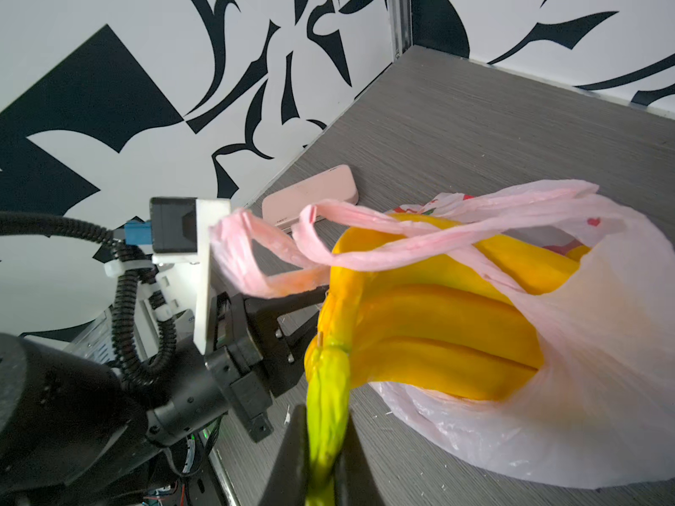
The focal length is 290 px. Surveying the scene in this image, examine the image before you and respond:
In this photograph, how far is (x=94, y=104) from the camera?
36.8 cm

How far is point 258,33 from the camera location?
1.506ft

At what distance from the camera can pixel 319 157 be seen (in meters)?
0.547

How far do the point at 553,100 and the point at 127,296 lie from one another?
59.0cm

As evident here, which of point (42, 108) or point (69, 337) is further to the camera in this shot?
point (69, 337)

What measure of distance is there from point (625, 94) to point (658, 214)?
205mm

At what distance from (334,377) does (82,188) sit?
1.697ft

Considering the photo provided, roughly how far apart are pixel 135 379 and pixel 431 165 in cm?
45.5

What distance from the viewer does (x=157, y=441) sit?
0.175 m

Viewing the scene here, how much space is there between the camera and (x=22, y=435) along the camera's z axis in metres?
0.105

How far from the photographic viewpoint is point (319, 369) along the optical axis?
8.3cm

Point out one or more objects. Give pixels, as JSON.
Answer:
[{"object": "pale-pink plastic bag", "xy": [614, 372]}]

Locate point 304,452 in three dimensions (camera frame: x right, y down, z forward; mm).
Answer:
(-8, 47, 71)

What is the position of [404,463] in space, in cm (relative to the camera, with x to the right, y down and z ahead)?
(7.2, 21.3, 31.1)

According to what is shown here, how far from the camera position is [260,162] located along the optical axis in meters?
0.593

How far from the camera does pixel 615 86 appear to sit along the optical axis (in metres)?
0.446

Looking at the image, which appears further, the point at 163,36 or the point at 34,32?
the point at 163,36

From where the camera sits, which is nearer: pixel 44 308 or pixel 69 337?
pixel 44 308
